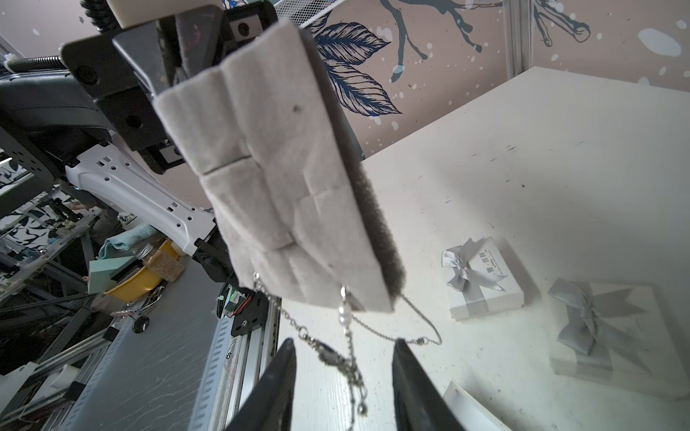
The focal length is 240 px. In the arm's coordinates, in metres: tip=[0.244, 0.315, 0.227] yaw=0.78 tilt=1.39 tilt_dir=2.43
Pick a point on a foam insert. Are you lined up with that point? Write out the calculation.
Foam insert: pixel (279, 168)
Spot straight below the gripper: (344, 351)
Offset right in the picture ≈ 0.013 m, after correcting for the viewing angle (in raw pixels, the point is left of the landing spot)
Offset up in the picture ≈ 0.010 m
Picture right, in the arm's axes = (cos(yaw), sin(yaw)) = (cos(0.78), sin(0.78)) = (0.711, 0.703)
Picture up, in the arm's axes = (-sin(yaw), cos(yaw)) = (-0.703, 0.711)
Move = offset right · picture right + offset up · picture up = 0.013 · (0.711, 0.703) + 0.010 · (-0.703, 0.711) = (0.002, 0.016) m
Goal = tip + move = (0.244, 0.315) + (0.002, 0.016) = (0.246, 0.331) m
Length of the move = √(0.002² + 0.016²) = 0.016 m
Lined up (within 0.02 m)? 0.016 < 0.02, so yes
